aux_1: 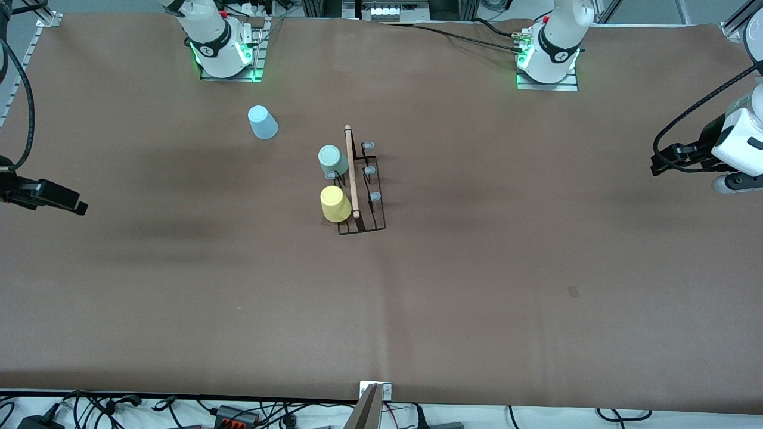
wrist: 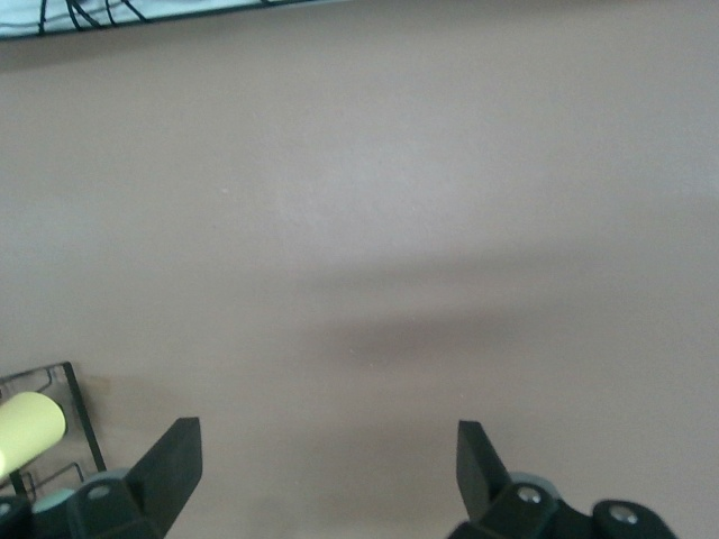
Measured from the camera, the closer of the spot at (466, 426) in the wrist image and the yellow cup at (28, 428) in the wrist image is the spot at (466, 426) in the wrist image.
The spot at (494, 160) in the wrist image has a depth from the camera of 52 cm.
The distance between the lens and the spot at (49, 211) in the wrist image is 57 cm.
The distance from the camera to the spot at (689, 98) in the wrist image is 50 cm.
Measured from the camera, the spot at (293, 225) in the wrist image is 55 cm away.
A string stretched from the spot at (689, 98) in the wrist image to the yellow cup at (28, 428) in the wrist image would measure 85 cm.
